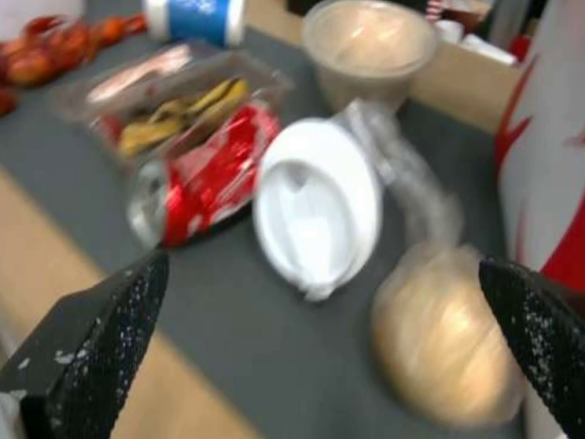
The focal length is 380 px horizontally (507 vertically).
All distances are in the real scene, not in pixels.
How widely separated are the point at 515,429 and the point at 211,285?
209 millimetres

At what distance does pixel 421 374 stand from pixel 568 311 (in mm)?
128

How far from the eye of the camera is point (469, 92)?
530 millimetres

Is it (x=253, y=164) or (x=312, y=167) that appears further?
(x=253, y=164)

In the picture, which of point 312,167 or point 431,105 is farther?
point 431,105

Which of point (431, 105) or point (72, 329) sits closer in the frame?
point (72, 329)

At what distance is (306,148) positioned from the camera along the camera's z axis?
236mm

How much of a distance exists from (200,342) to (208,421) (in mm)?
44

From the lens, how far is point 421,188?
260mm

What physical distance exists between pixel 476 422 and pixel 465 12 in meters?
1.062

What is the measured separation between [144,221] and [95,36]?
0.331 m

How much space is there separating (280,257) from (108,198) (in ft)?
0.551

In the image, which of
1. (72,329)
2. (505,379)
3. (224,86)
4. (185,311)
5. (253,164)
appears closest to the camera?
(72,329)

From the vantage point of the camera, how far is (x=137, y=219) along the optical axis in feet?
0.970

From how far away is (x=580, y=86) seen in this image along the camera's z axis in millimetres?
237

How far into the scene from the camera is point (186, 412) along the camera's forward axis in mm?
216

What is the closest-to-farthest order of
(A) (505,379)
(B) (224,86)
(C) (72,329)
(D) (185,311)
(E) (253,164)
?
(C) (72,329) < (A) (505,379) < (D) (185,311) < (E) (253,164) < (B) (224,86)

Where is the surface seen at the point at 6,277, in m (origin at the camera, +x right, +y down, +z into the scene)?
(-0.207, 0.031, 0.270)

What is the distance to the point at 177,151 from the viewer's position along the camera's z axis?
35.7cm

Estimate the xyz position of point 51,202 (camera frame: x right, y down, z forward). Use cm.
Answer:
(-20.7, -1.1, 32.4)

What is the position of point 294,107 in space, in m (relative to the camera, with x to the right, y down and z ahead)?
(0.002, -0.100, 0.460)

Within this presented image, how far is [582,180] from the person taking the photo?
0.214 metres

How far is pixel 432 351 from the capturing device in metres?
0.205
